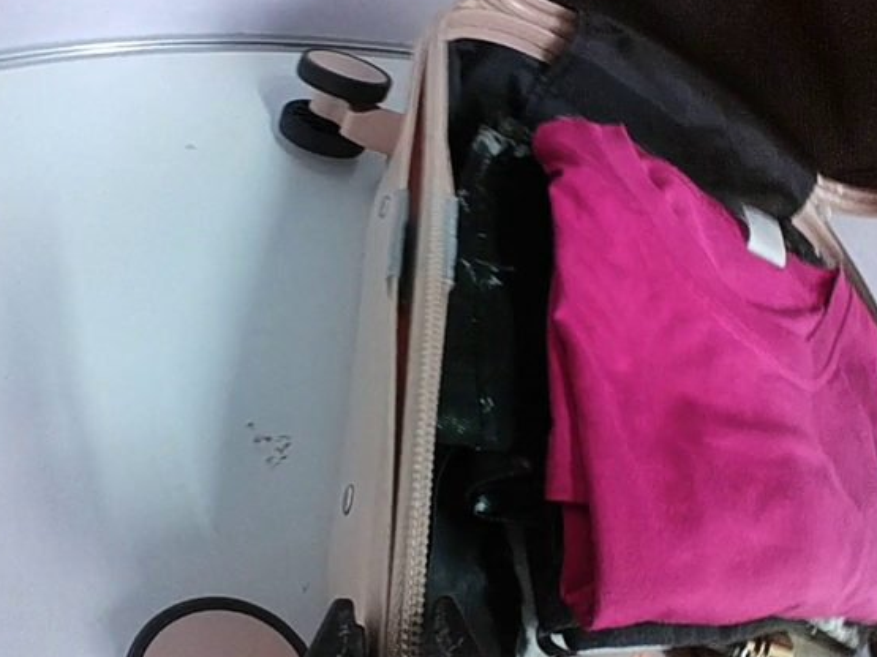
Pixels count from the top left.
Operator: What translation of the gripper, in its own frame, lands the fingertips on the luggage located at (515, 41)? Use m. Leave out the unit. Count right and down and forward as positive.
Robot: +0.061, -0.124, +0.225
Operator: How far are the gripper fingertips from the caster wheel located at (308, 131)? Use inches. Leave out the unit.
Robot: 10.4
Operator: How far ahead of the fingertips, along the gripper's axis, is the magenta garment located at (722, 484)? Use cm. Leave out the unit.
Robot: 5.3
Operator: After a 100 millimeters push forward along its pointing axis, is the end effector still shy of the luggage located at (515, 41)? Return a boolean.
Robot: true
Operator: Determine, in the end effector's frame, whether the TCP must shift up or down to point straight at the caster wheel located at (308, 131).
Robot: up
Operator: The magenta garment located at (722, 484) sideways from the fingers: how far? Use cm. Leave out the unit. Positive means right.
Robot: +10.5
